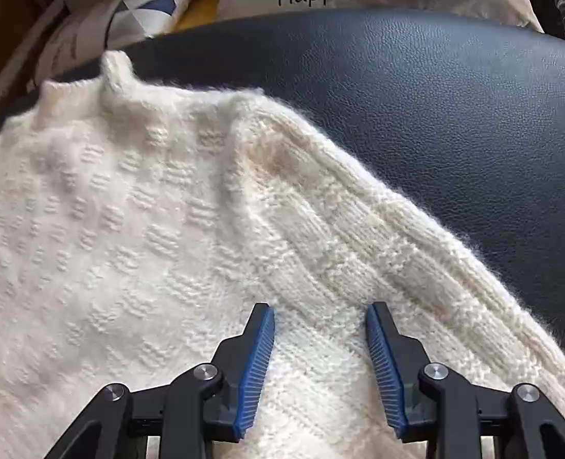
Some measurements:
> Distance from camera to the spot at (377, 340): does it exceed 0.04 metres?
Yes
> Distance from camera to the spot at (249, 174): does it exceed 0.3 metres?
No
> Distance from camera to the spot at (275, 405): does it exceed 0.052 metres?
Yes
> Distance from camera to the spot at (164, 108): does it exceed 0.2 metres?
No
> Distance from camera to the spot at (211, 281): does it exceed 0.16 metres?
No
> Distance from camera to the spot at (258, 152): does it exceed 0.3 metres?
No
